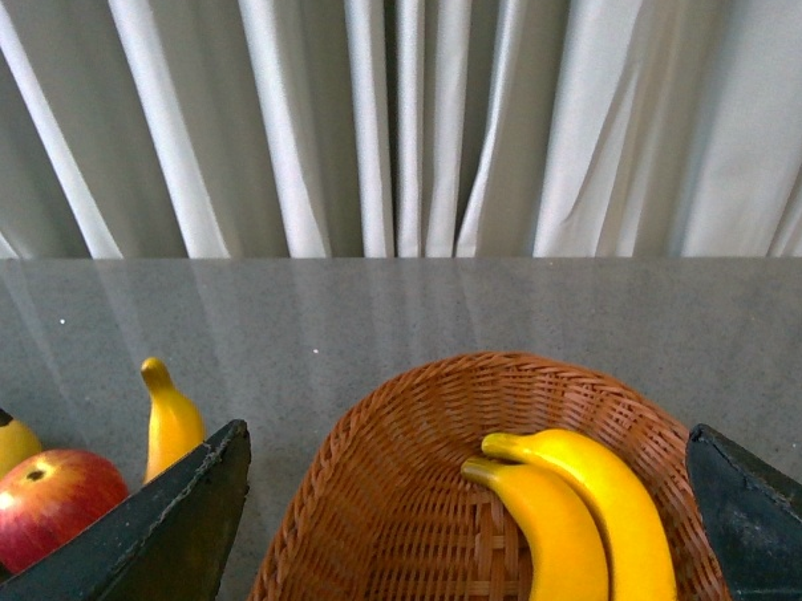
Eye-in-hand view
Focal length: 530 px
Q1. how far should the hand go to the side and up or down to be in front of the banana at (567, 600)
Give it in inches.
A1. 2.4 in to the right and 6.9 in down, then it's aligned.

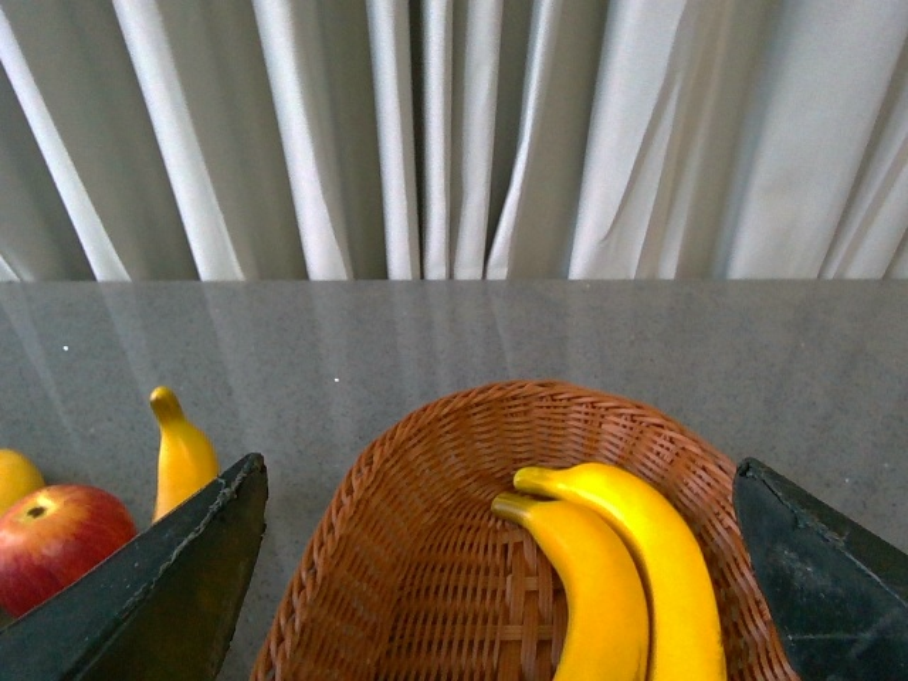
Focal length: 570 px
Q2. how far should the hand go to the side and up or down to be in front of the banana basket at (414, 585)
Give it in inches.
A2. 1.2 in to the left and 8.5 in down, then it's aligned.

